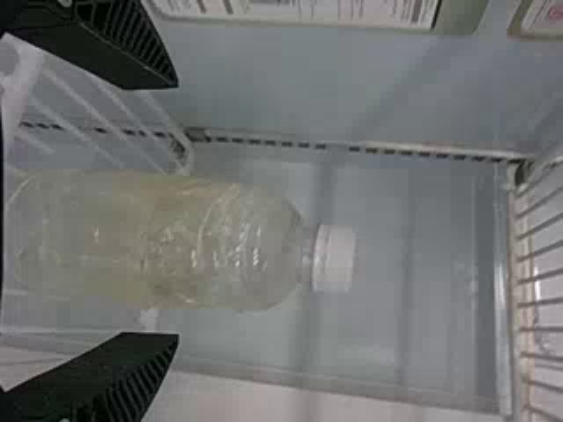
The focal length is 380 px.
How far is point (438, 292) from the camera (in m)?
0.309
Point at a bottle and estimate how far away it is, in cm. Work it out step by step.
Location: (141, 240)
Edges: (178, 306), (181, 175)
Size in the image = √((181 - 178)² + (306 - 175)²) = 131 px
Physical size ≈ 5.9 cm
Distance from the camera = focal length · physical size / size in the image = 380 · 5.9 / 131 = 17.1 cm
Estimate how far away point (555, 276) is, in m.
0.238
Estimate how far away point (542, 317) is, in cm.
24.7
